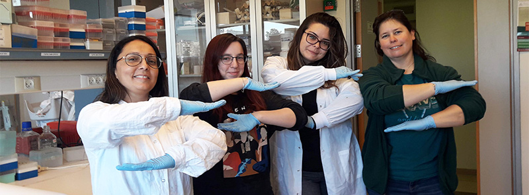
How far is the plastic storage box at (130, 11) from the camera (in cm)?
268.4
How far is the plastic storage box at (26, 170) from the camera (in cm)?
200.4
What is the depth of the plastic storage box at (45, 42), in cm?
213.9
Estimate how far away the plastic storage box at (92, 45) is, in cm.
237.5
